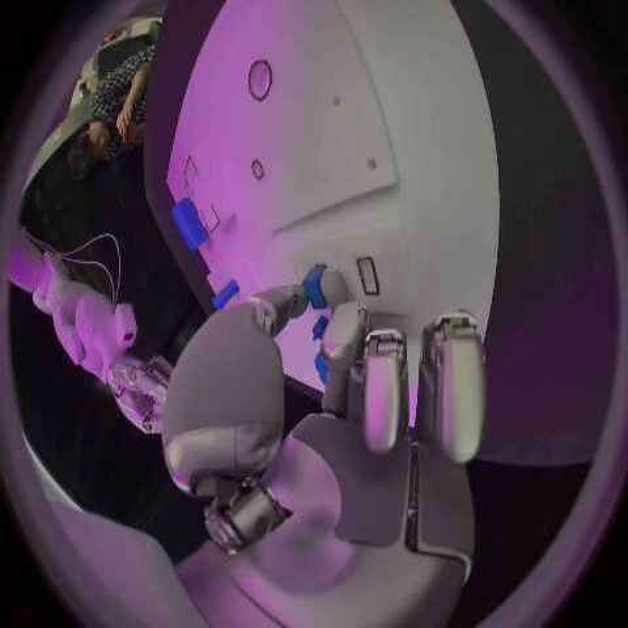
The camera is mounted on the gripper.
1. Estimate, in the real 3D scene, the distance from the spot at <305, 331> to the spot at <250, 182>.
A. 0.810m
B. 0.141m
C. 0.452m
D. 0.252m
B. 0.141m
2. How far would I have to move to get from the spot at <242, 173> to the spot at <380, 287> in a straight line?
A. 0.133m
B. 0.082m
A. 0.133m
3. distance from camera to the spot at <242, 173>?
A. 0.188m
B. 0.284m
C. 0.125m
D. 0.083m
C. 0.125m
4. At what distance from the camera does the spot at <380, 287> appear?
A. 0.114m
B. 0.195m
A. 0.114m
5. Guess how far the spot at <321, 166> is from the lens.
A. 0.090m
B. 0.168m
C. 0.049m
A. 0.090m
6. How far is the spot at <305, 331> from me, looking through this camera?
A. 0.118m
B. 0.211m
C. 0.066m
D. 0.037m
B. 0.211m
